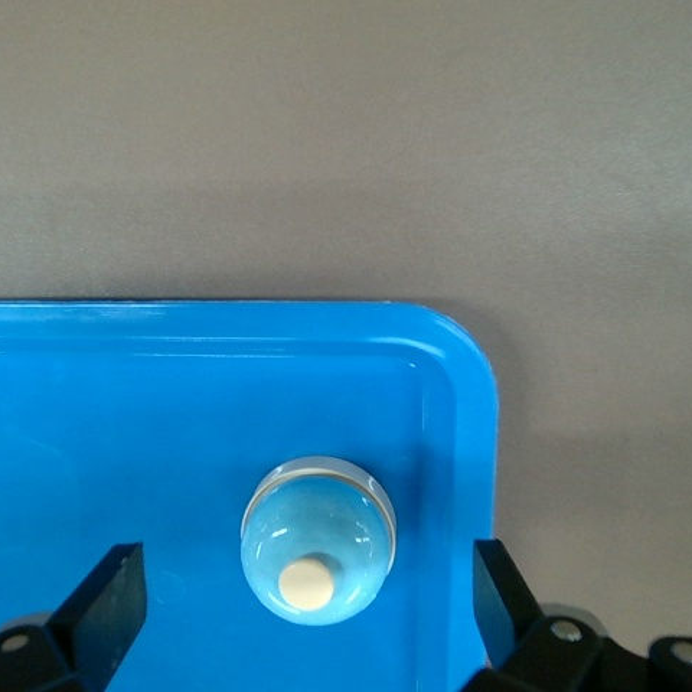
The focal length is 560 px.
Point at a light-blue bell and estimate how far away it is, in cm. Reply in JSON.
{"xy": [317, 541], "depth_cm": 20.1}
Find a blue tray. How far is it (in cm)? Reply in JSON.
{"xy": [97, 433], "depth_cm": 24.1}
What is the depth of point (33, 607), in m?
0.260
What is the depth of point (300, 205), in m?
0.219
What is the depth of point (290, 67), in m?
0.211
